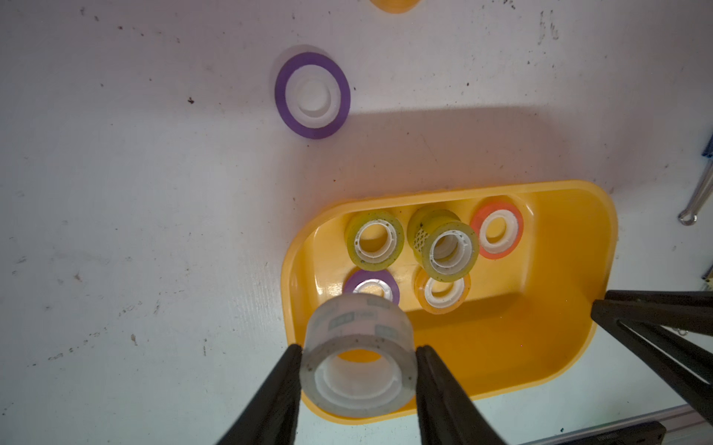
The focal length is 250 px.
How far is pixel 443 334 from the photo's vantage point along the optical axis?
0.823 feet

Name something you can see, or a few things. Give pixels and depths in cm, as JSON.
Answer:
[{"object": "storage box", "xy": [501, 338], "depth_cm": 24.5}]

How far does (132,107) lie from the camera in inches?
6.67

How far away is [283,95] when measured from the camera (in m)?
0.18

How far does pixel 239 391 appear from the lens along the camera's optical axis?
0.24 metres

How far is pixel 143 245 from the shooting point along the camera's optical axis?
0.636 ft

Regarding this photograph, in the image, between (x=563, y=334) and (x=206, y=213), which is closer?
(x=206, y=213)

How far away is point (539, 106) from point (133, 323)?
1.265 ft

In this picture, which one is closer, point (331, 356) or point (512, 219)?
point (331, 356)

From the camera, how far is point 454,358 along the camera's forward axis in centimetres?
22.9

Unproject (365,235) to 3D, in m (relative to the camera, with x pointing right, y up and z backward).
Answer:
(0.008, -0.012, -0.216)

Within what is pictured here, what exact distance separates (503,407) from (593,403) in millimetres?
141

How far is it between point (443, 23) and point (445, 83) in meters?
0.04

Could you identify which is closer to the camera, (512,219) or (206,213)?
(206,213)

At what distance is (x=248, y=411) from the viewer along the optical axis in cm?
6.4

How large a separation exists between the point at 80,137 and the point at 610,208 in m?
0.37

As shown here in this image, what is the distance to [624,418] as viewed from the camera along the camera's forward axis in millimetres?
359

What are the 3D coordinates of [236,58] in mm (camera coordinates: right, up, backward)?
(-83, 105, -172)
